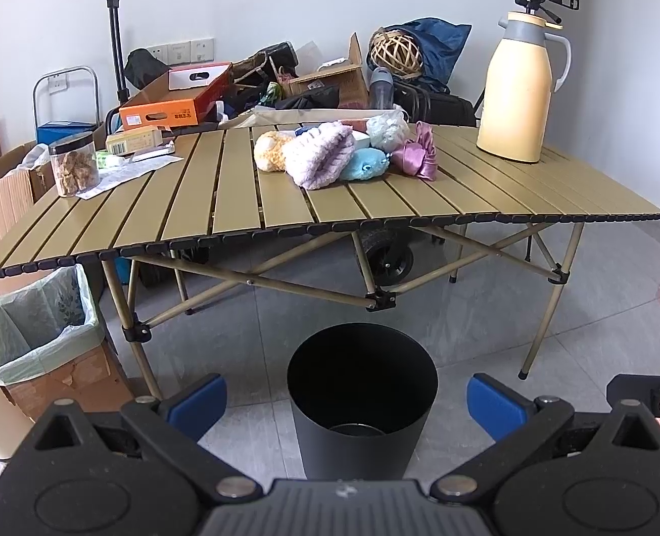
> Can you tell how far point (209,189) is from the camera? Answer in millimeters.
512 mm
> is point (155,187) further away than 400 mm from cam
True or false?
True
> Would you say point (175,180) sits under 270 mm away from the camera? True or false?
False
